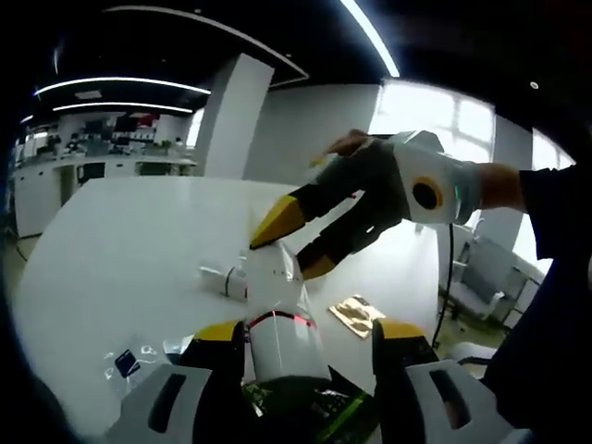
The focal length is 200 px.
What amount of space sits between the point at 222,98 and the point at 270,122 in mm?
1261

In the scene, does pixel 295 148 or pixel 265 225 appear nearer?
pixel 265 225

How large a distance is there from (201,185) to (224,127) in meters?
2.125

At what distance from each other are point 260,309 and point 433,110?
2.887m

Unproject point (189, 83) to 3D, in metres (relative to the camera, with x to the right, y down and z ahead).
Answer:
(-2.536, -3.265, 2.762)

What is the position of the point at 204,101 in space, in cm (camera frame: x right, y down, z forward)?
(-255.9, -336.3, 367.5)

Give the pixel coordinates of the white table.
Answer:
[119,250]

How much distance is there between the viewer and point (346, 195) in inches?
6.11

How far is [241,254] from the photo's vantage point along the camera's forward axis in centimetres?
25.5

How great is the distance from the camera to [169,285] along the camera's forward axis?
18.2cm

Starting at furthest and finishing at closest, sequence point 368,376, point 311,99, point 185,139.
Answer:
1. point 185,139
2. point 311,99
3. point 368,376

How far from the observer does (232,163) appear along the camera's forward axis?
8.678 ft

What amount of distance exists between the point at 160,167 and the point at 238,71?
1.744 meters

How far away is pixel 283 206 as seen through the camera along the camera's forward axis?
142 mm

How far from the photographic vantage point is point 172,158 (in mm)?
2026

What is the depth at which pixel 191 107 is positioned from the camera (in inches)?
152.26

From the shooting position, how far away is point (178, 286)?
7.36 inches

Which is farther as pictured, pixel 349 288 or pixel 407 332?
pixel 349 288

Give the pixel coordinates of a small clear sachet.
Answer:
(130, 362)
